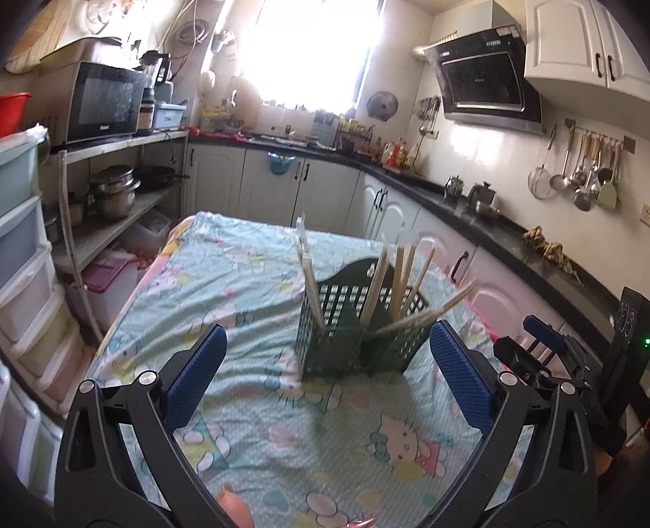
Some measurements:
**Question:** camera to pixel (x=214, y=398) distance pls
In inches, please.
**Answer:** That's 9.9 inches.

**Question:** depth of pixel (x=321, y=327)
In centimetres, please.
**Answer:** Looks like 27.2 centimetres.

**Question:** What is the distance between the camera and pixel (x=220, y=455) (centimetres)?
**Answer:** 19.0 centimetres, roughly.

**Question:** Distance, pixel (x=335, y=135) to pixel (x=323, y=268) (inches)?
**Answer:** I'd say 73.3 inches.

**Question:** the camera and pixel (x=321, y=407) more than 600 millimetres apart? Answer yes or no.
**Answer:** No

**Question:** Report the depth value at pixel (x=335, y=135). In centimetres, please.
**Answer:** About 205.9 centimetres from the camera.

